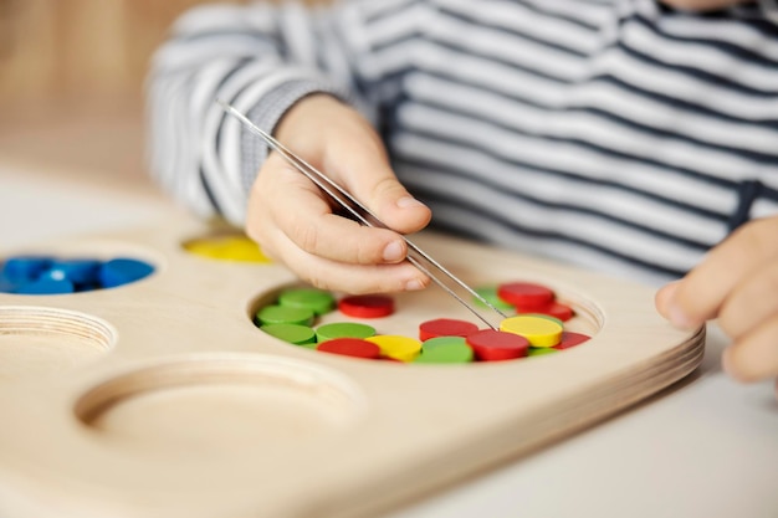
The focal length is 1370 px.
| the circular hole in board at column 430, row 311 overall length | 14.3 cm |
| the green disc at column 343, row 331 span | 2.2 cm |
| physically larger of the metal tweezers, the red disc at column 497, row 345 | the metal tweezers |
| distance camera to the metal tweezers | 54.8 cm |
